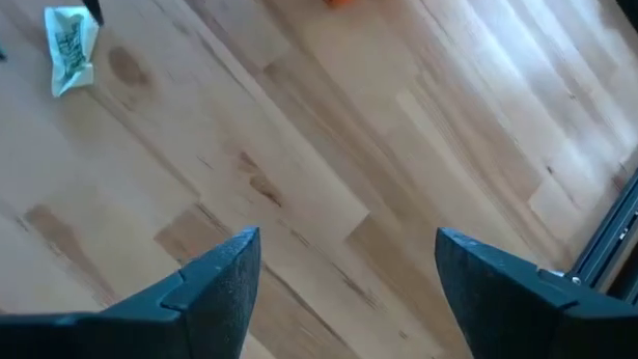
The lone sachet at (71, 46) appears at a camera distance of 22.6 centimetres.
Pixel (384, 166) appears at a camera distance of 29.0 centimetres.
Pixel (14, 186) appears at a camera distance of 21.1 centimetres.
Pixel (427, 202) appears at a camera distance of 30.1 centimetres.
